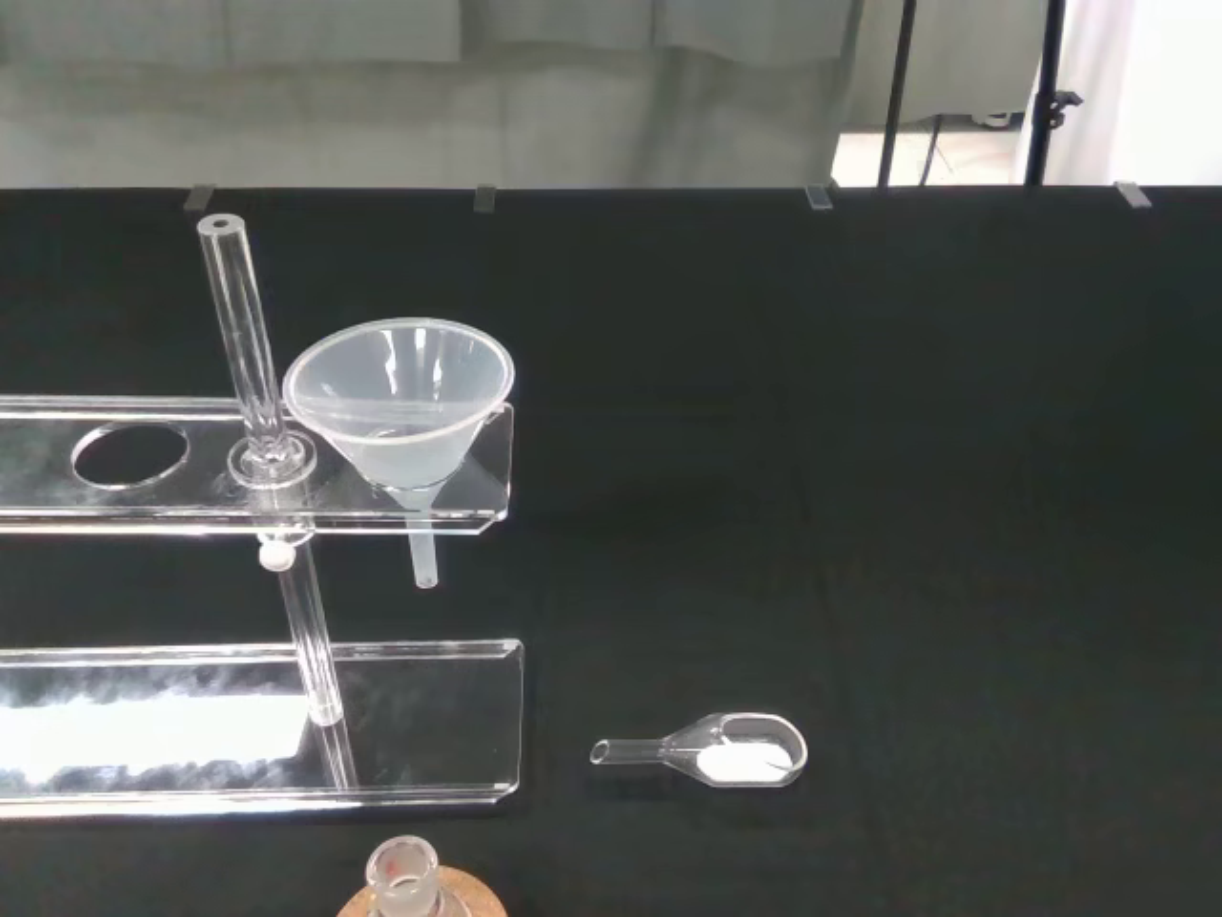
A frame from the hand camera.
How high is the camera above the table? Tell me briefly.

It's 49.2 centimetres up.

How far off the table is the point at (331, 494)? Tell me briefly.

It's 17.5 centimetres up.

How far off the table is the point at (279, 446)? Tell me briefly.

Its height is 18.4 centimetres.

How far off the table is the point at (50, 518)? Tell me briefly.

Its height is 18.3 centimetres.

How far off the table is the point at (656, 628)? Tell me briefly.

Its height is 0.0 centimetres.

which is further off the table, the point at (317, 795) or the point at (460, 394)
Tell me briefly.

It's the point at (460, 394).

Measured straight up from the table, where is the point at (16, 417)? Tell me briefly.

It's 18.7 centimetres up.

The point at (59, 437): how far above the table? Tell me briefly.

It's 18.6 centimetres up.

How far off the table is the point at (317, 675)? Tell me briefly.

It's 4.2 centimetres up.

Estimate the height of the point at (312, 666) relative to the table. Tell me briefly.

It's 4.9 centimetres up.

